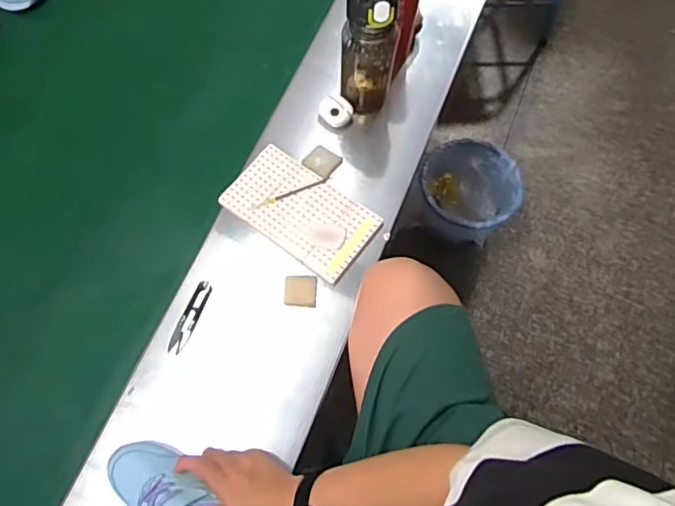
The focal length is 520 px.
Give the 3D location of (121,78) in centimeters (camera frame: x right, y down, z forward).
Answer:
(-37.4, -30.3, 88.8)

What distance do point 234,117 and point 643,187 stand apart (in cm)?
138.2

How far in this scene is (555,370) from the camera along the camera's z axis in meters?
1.440

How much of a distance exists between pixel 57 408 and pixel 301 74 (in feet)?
2.014

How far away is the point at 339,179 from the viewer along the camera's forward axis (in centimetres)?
78.7

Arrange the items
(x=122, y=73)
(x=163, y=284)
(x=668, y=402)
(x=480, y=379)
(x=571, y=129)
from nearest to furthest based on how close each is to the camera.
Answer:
(x=480, y=379)
(x=163, y=284)
(x=122, y=73)
(x=668, y=402)
(x=571, y=129)

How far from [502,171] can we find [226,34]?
2.609 feet

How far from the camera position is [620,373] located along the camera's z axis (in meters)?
1.453

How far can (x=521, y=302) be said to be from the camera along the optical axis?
1508 mm

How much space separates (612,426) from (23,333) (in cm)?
139.0

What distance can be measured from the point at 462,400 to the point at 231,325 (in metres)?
0.314

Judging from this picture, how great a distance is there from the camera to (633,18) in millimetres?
1950

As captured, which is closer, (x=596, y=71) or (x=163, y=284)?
(x=163, y=284)

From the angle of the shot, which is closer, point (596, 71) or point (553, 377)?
point (553, 377)

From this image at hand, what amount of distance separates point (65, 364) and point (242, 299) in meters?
0.262

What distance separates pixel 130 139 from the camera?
84.3 cm

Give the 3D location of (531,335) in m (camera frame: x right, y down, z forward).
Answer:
(0.534, 0.229, 1.473)

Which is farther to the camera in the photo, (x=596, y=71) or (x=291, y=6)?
(x=596, y=71)

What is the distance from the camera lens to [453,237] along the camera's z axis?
4.646ft

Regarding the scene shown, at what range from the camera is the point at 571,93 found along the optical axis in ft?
5.811

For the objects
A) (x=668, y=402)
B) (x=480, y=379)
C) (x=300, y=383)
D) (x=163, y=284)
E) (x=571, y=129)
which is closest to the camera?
(x=480, y=379)

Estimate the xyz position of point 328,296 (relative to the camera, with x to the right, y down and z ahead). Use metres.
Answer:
(-0.013, 0.059, 0.712)

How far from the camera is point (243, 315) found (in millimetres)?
710
